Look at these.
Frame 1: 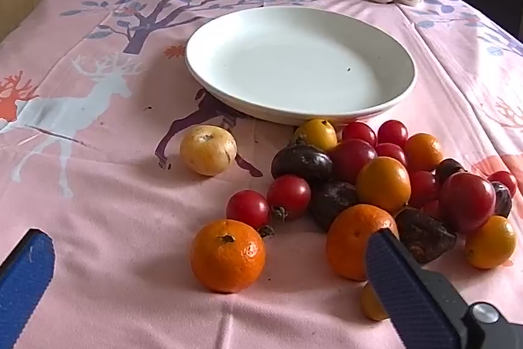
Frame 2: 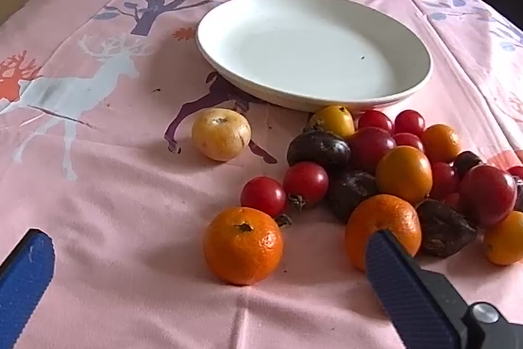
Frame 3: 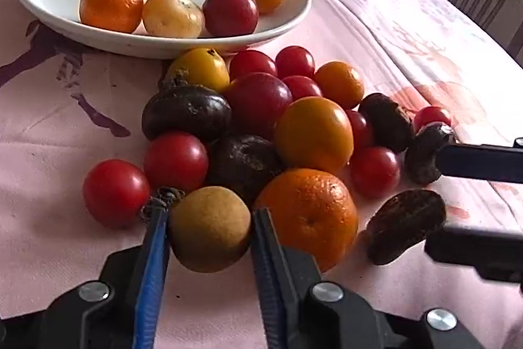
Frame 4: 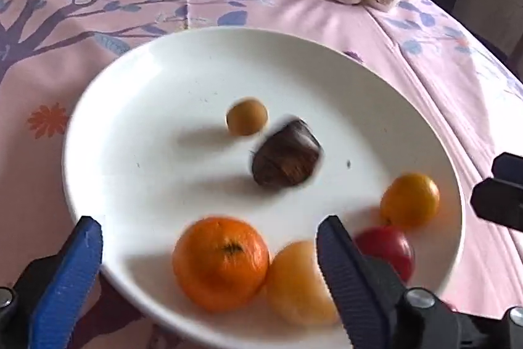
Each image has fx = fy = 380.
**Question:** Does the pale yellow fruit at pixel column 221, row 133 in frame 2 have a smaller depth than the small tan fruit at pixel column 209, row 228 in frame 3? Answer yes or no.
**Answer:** No

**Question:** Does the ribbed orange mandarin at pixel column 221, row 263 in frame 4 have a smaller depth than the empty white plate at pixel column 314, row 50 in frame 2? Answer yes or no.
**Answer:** Yes

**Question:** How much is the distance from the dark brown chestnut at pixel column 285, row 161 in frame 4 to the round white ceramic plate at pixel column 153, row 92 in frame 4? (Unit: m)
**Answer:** 0.109 m

